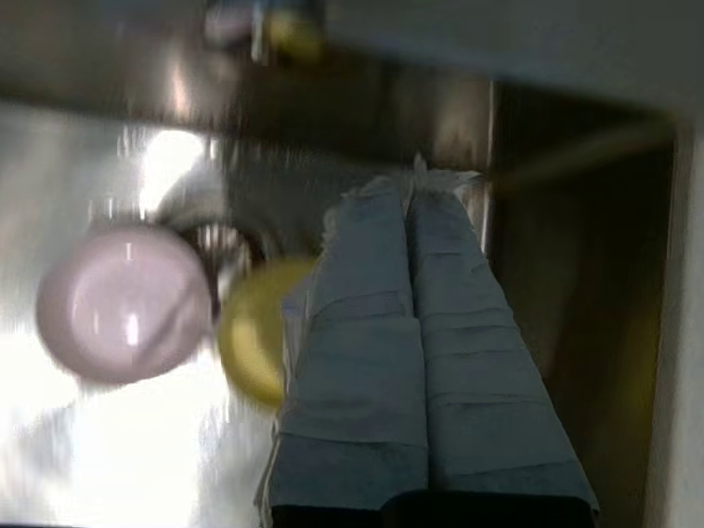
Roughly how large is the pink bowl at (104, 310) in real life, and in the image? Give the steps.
True size ≈ 13.0 cm
Edge pixels: (39, 328), (206, 283)
Size in the image = √((206 - 39)² + (328 - 283)²) = 173 px
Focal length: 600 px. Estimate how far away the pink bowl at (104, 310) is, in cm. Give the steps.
Depth = focal length · true size / size in the image = 600 · 13.0 / 173 = 45.1 cm
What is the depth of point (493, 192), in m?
0.515
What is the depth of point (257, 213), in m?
0.487
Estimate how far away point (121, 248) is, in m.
0.459
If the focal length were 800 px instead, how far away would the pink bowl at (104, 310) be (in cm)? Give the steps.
Depth = focal length · true size / size in the image = 800 · 13.0 / 173 = 60.1 cm
